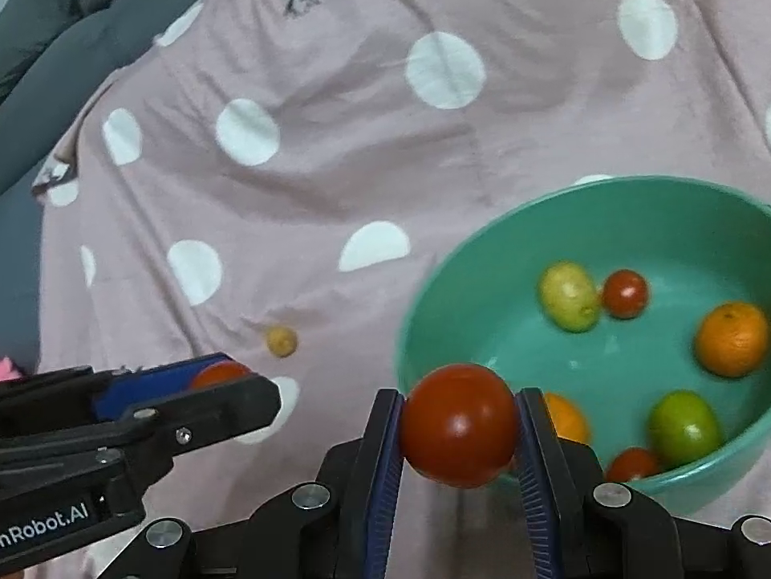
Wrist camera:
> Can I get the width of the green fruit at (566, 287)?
Side to side, the width of the green fruit at (566, 287) is about 3.5 centimetres.
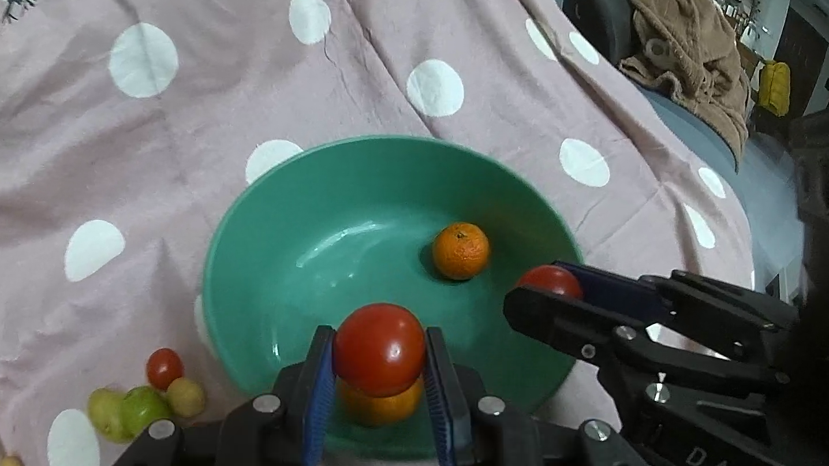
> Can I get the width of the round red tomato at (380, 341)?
Side to side, the width of the round red tomato at (380, 341) is about 2.8 centimetres.
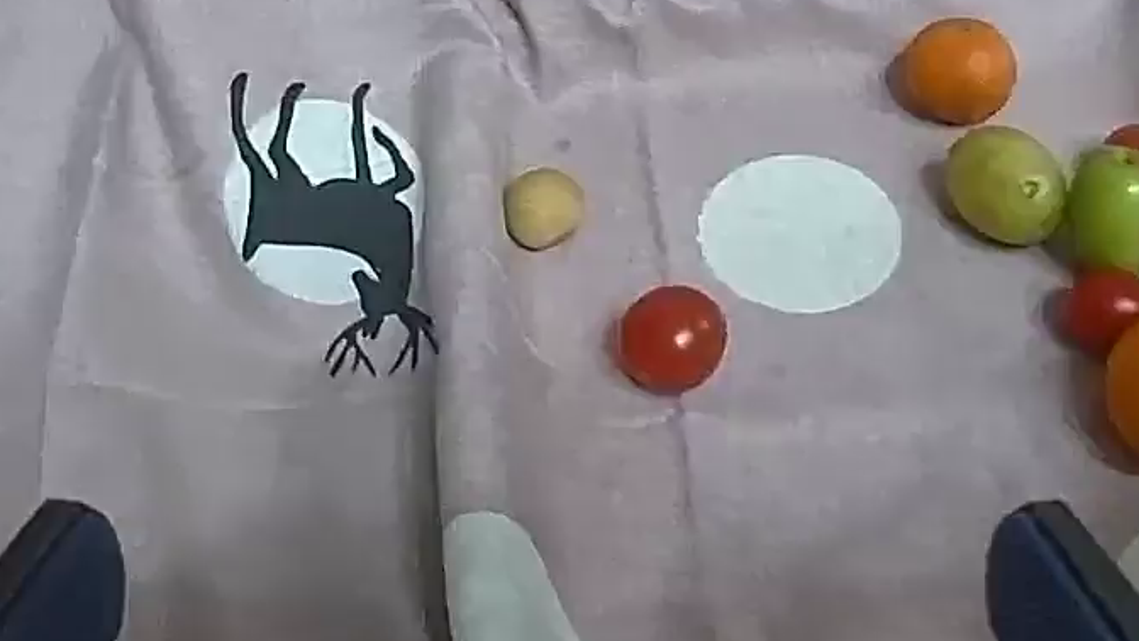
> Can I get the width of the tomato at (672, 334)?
Side to side, the width of the tomato at (672, 334) is about 3.1 centimetres.
